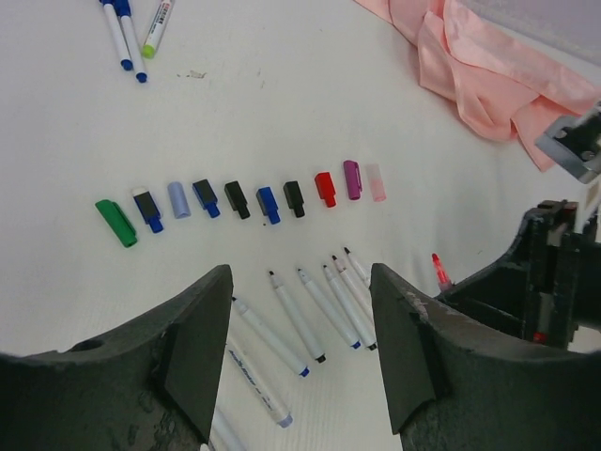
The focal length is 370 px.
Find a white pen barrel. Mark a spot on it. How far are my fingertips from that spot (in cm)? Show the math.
Where the fingertips would meet: at (300, 272), depth ≈ 14.9 cm
White pen barrel: at (301, 326), depth ≈ 30.5 cm
Forward = object depth − fingertip depth = 30.5 − 14.9 = 15.6 cm
Right of the fingertips ≈ -0.1 cm
Down from the fingertips ≈ 6.5 cm
Total distance = √(forward² + right² + down²) = √(15.6² + (-0.1)² + 6.5²) = 16.9 cm
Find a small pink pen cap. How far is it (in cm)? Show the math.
Pixel: (377, 185)
Opposite edges: (371, 163), (380, 201)
Apparent size = √((380 − 371)² + (201 − 163)²) = 39 px
Physical size ≈ 4.3 cm
Depth = focal length × physical size / apparent size = 370 × 4.3 / 39 = 40.8 cm
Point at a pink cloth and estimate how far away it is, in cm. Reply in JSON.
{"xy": [508, 88], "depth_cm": 46.3}
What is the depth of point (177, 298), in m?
0.108
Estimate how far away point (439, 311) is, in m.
0.096
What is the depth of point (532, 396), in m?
0.049
